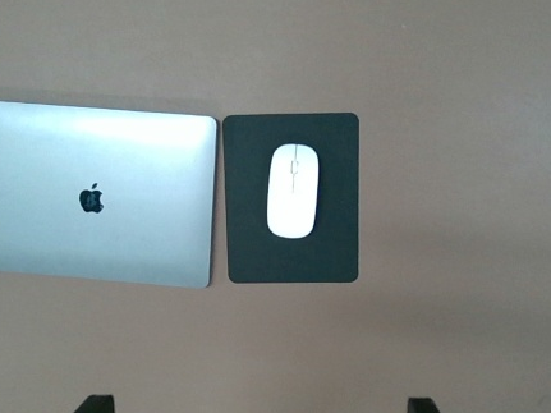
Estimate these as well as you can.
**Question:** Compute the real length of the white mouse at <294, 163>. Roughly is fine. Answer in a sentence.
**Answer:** Based on the photo, the length of the white mouse at <294, 163> is estimated at 11 cm.

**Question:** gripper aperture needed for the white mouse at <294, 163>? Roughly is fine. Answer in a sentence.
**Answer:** The white mouse at <294, 163> measures 6 cm across.

